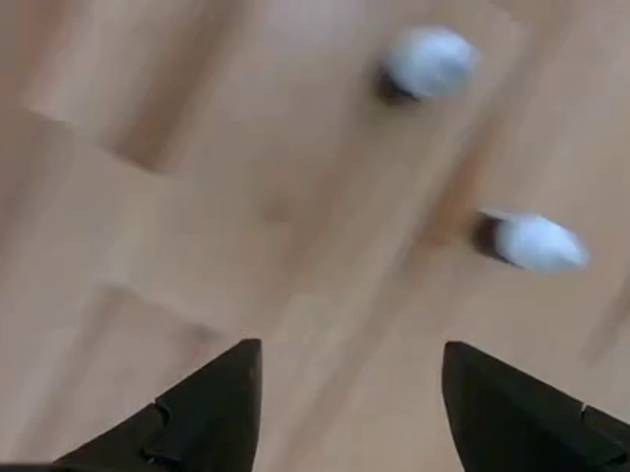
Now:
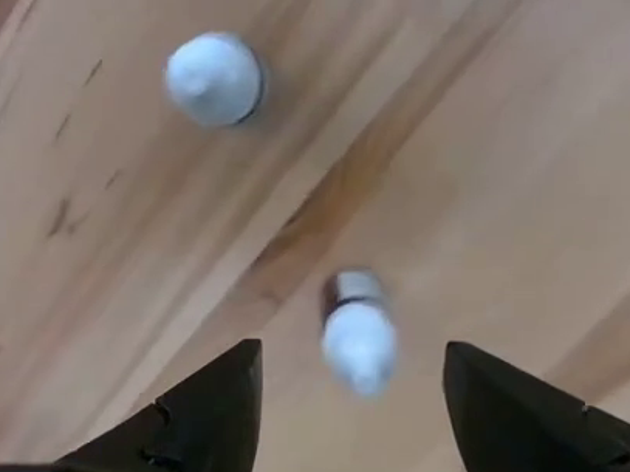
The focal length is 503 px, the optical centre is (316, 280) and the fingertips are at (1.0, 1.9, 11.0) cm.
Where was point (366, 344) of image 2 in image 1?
[553, 233]
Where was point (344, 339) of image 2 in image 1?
[537, 236]
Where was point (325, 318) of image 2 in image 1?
[483, 239]
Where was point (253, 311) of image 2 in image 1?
[419, 252]
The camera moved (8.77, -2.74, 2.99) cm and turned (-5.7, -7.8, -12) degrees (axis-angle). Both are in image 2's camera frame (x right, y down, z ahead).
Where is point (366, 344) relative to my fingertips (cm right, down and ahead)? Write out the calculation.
Same point in image 1: (553, 233)
Lens distortion: small
Corrected for the turn = (553, 233) rotated by (5.7, 7.8, 12) degrees = (656, 239)
Disparity in x = 656 - 366 = 290 px
Pixels from centre = 656 - 316 = 340 px
Depth = (focal length × move right - pixels from centre × move ahead) / disparity = (503 × 8.77 - 340 × 2.99) / 290 = (4411.31 - 1016.6) / 290 = 3394.71 / 290 = 11.7 cm
Right of the camera = (x - centre x) × depth / focal length = (366 - 316) × 11.7 / 503 = 1.2 cm
Down from the camera = (y - centre y) × depth / focal length = (344 - 280) × 11.7 / 503 = 1.5 cm
Offset = (right, down, depth) - fingertips = (1.2, 1.5, 11.7) - (1.0, 1.9, 11.0) = (0.2, -0.4, 0.7) cm
Between the fingers? maybe
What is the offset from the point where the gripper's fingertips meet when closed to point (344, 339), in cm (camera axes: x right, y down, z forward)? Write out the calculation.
Same point in image 1: (537, 236)
Lens distortion: small
Corrected for the turn = (537, 236) rotated by (5.7, 7.8, 12) degrees = (637, 239)
Disparity in x = 637 - 344 = 293 px
Pixels from centre = 637 - 316 = 321 px
Depth = (focal length × move right - pixels from centre × move ahead) / disparity = (503 × 8.77 - 321 × 2.99) / 293 = (4411.31 - 959.79) / 293 = 3451.52 / 293 = 11.8 cm
Right of the camera = (x - centre x) × depth / focal length = (344 - 316) × 11.8 / 503 = 0.7 cm
Down from the camera = (y - centre y) × depth / focal length = (339 - 280) × 11.8 / 503 = 1.4 cm
Offset = (right, down, depth) - fingertips = (0.7, 1.4, 11.8) - (1.0, 1.9, 11.0) = (-0.3, -0.5, 0.8) cm
Between the fingers? maybe
